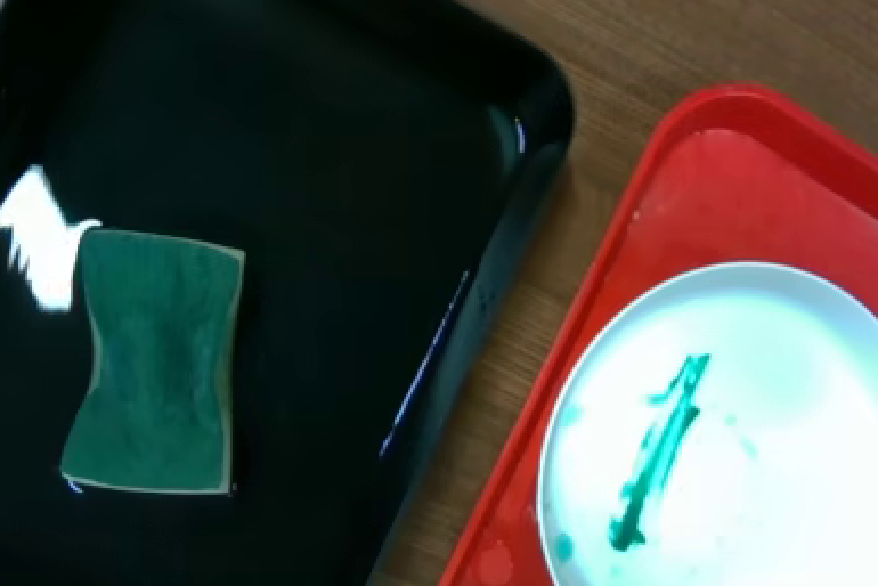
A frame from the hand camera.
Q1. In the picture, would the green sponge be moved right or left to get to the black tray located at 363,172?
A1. right

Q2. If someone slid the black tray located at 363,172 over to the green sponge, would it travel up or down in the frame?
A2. down

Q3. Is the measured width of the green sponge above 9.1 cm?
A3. no

